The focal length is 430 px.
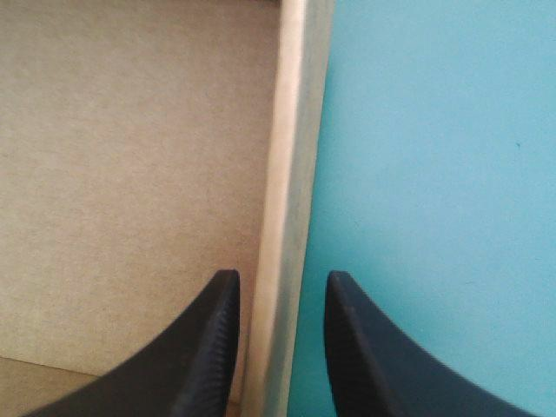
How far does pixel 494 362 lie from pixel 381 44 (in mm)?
147

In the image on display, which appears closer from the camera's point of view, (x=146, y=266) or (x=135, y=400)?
(x=135, y=400)

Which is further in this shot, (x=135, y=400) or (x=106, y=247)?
(x=106, y=247)

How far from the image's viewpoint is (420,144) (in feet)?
0.64

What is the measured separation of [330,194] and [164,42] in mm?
102

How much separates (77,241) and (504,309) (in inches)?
7.32

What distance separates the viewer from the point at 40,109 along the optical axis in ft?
0.65

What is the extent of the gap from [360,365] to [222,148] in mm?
127

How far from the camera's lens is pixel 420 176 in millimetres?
192

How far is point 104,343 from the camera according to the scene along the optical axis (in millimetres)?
187

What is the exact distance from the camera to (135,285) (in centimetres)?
18.8

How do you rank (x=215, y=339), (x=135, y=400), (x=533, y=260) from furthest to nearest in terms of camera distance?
(x=533, y=260), (x=215, y=339), (x=135, y=400)

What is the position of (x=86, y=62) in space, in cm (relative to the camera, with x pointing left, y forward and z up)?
(8.7, 19.8, 5.8)

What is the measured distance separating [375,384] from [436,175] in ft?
0.46

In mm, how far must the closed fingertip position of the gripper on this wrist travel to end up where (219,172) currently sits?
82

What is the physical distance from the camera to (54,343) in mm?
189

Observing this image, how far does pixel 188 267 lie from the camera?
18.6 centimetres

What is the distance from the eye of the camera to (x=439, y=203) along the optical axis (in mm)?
189

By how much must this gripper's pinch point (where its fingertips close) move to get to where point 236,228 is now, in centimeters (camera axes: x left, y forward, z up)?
(1.9, 6.4, 1.5)

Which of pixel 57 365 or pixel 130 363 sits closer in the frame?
pixel 130 363

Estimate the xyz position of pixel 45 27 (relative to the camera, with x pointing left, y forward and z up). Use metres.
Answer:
(0.108, 0.202, 0.075)

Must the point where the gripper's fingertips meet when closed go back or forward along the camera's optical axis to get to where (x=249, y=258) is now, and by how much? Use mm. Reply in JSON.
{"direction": "forward", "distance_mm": 61}

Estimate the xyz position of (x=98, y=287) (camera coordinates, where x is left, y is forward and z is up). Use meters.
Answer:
(0.078, 0.190, -0.043)

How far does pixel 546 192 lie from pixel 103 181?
0.632ft

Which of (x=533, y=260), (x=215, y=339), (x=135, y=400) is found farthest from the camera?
(x=533, y=260)

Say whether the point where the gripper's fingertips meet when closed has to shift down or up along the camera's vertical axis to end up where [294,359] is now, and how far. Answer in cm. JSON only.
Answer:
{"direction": "down", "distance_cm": 4.3}

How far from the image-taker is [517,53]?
19.4cm
